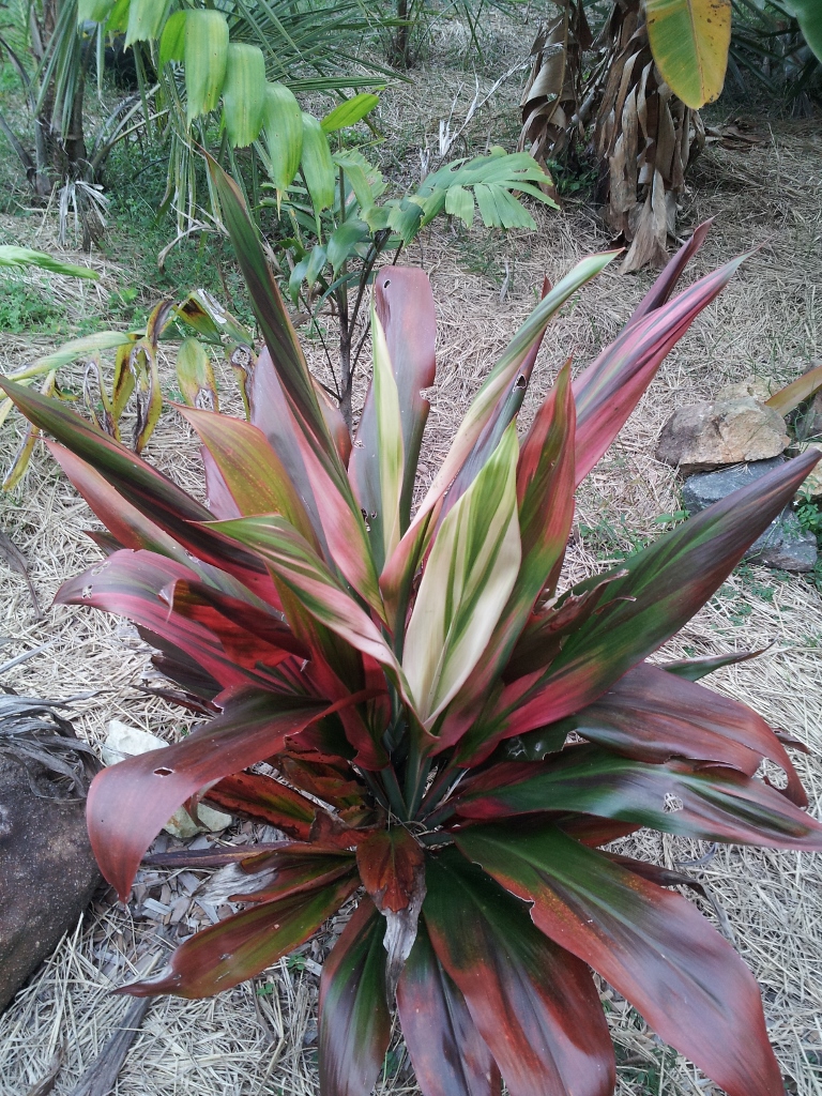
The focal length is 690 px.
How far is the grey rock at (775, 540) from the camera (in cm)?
172.1
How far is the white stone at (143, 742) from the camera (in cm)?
119.5
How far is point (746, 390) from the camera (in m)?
2.021
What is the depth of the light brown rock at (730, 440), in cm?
185.2
